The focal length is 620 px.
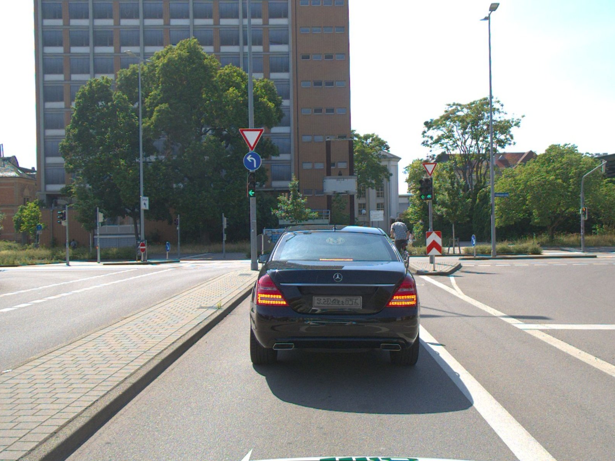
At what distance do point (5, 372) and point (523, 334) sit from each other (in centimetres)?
672

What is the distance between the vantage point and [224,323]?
988 cm

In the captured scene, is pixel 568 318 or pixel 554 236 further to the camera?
pixel 554 236

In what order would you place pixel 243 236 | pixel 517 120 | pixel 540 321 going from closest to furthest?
pixel 540 321
pixel 243 236
pixel 517 120

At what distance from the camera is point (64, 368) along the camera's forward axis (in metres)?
6.28

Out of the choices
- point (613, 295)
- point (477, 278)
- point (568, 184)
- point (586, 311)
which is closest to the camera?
point (586, 311)

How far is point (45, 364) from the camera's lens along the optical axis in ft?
21.2

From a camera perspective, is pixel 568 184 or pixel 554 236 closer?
pixel 568 184

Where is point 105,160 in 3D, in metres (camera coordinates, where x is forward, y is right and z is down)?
(57.07, -18.23, -6.09)

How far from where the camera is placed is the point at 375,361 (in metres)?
6.69

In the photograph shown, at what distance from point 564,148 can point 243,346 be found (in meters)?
49.2

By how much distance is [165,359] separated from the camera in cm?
669

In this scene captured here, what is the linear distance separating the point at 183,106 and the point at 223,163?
6453mm

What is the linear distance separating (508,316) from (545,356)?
3438 mm

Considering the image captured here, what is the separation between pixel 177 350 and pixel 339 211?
63.7 m

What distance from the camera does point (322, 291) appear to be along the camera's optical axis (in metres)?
6.01

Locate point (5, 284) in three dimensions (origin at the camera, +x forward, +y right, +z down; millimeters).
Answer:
(21469, -10196, 1742)

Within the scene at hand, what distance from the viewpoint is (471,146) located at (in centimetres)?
7489

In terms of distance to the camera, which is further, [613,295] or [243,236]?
[243,236]

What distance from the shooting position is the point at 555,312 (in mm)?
11272

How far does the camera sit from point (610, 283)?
16760 millimetres

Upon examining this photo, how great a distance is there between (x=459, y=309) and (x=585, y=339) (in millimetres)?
3327

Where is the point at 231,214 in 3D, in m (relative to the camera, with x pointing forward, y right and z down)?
(60.00, -7.31, -1.42)
